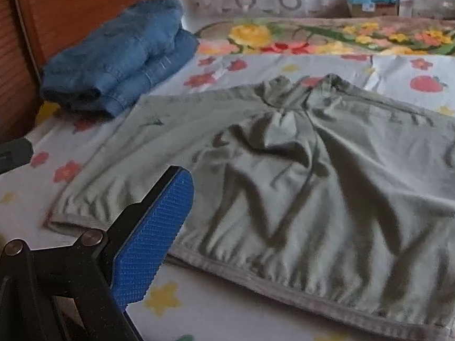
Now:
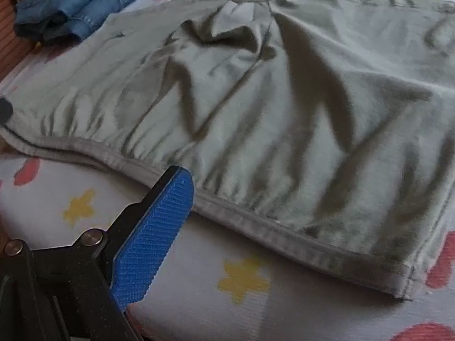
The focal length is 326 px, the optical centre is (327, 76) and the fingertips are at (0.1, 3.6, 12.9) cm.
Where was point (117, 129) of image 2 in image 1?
[190, 229]
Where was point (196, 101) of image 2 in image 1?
[266, 211]
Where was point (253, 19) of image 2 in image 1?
[297, 131]
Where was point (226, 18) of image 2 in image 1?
[275, 130]
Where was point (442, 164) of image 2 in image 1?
out of view
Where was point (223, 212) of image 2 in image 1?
[312, 303]
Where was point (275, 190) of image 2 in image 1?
[351, 286]
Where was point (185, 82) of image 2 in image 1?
[250, 192]
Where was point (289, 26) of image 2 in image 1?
[332, 142]
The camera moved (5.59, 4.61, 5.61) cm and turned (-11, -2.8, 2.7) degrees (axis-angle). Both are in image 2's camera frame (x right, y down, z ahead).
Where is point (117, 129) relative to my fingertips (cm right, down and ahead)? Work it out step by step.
In image 1: (190, 229)
Lens distortion: too large to triangulate
Depth by eye ≈ 20.2 cm
Right of the camera ≈ -15.4 cm
Down from the camera ≈ 3.9 cm
From the fingertips = (right, down, depth) − fingertips = (-15.4, 3.9, 20.2) − (0.1, 3.6, 12.9) = (-15.5, 0.3, 7.3) cm
Between the fingers? no
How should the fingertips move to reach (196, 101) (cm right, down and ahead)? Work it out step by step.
In image 1: (266, 211)
Lens distortion: large, but it mostly cancels out here
With the camera's turn undone = (266, 211) rotated by (11, 2.8, -2.7) degrees = (290, 144)
Disparity in x = 290 − 196 = 94 px
Pixels from centre = 290 − 327 = -37 px
Depth = (focal length × move right − pixels from centre × move ahead) ÷ disparity = (326 × 5.59 − (-37) × 5.61) ÷ 94 = (1822.34 − (-207.57)) ÷ 94 = 2029.91 ÷ 94 = 21.6 cm
Right of the camera ≈ -9.2 cm
Down from the camera ≈ 1.8 cm
From the fingertips = (right, down, depth) − fingertips = (-9.2, 1.8, 21.6) − (0.1, 3.6, 12.9) = (-9.3, -1.8, 8.7) cm
Between the fingers? no
